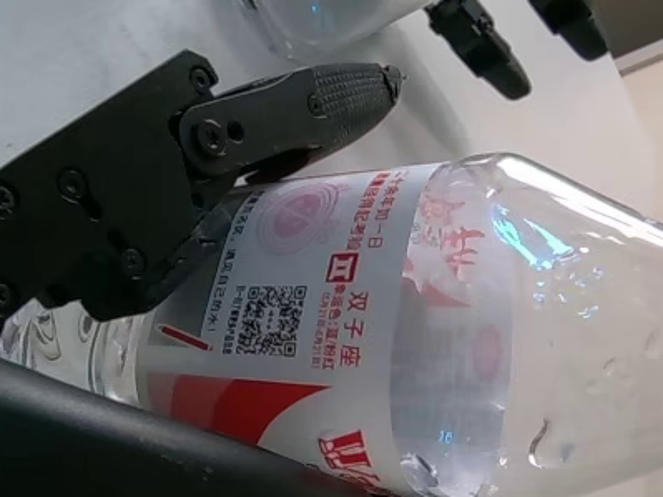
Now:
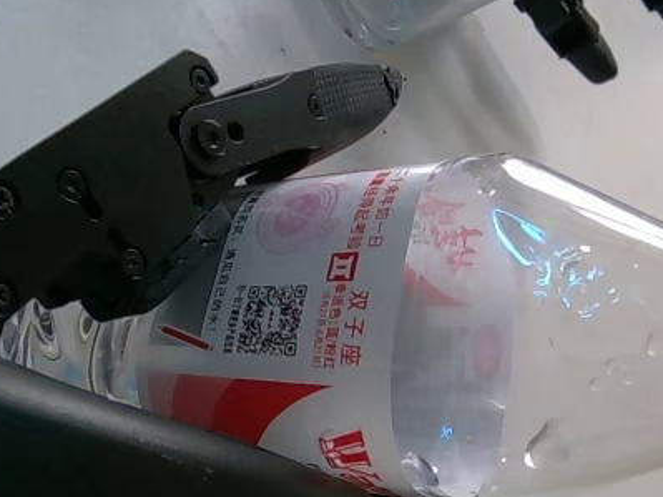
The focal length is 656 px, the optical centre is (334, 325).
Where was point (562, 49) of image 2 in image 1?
[477, 68]
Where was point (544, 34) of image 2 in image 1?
[459, 54]
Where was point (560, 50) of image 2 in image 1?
[476, 70]
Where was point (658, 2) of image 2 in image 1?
[560, 27]
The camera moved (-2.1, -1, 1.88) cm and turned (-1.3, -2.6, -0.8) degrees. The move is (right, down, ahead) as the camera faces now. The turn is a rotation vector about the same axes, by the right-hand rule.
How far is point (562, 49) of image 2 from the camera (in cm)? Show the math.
Match in image 1: (477, 68)
Lens distortion: small
Without the rotation = (477, 68) rotated by (1.3, 2.6, 0.8) degrees = (514, 50)
Parallax in x = 514 − 562 = -48 px
Pixels from centre = 514 − 334 = 180 px
Depth = (focal length × move right − pixels from centre × move ahead) ÷ parallax = (656 × (-2.1) − 180 × 1.88) ÷ (-48) = (-1377.6 − 338.4) ÷ (-48) = -1716 ÷ (-48) = 35.8 cm
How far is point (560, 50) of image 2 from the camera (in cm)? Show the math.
Match in image 1: (476, 70)
Lens distortion: small
Without the rotation = (476, 70) rotated by (1.3, 2.6, 0.8) degrees = (513, 52)
Parallax in x = 513 − 560 = -47 px
Pixels from centre = 513 − 334 = 179 px
Depth = (focal length × move right − pixels from centre × move ahead) ÷ parallax = (656 × (-2.1) − 179 × 1.88) ÷ (-47) = (-1377.6 − 336.52) ÷ (-47) = -1714.12 ÷ (-47) = 36.5 cm
